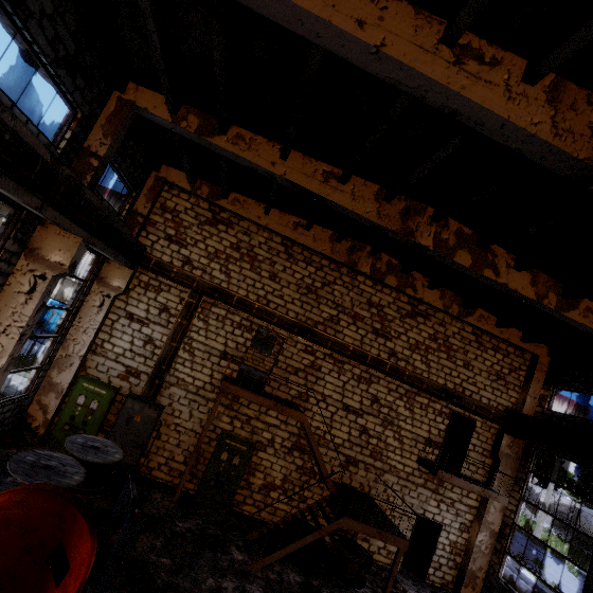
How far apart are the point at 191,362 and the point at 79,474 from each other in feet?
17.4

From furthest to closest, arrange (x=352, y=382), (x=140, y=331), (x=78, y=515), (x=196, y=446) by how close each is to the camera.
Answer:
(x=352, y=382), (x=140, y=331), (x=196, y=446), (x=78, y=515)

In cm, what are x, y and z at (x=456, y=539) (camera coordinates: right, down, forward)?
(640, 977, 1380)

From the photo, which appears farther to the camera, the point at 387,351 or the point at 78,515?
the point at 387,351

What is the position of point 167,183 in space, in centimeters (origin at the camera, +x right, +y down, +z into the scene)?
(-502, -436, 1298)

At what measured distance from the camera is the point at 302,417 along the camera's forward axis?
1168 cm

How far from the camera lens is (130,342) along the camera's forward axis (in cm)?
1214

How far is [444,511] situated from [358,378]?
6388 mm

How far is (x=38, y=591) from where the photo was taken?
4.12 metres

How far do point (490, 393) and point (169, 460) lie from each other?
1324 cm

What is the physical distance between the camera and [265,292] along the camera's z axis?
1331 cm

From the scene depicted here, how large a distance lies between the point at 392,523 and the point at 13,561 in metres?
10.7

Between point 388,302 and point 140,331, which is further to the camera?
point 388,302

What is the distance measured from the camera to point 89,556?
546cm

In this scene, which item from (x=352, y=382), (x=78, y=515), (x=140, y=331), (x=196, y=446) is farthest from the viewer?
(x=352, y=382)

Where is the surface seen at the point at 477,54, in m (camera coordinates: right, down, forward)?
(2.55, -3.43, 4.99)

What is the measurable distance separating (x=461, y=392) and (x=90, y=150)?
1550 cm

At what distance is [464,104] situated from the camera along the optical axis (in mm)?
5002

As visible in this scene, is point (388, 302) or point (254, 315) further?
point (388, 302)

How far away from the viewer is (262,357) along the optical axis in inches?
874

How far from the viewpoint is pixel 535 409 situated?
1463 centimetres

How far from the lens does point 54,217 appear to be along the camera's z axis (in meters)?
6.56

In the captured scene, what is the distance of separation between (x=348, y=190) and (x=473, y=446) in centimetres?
1198
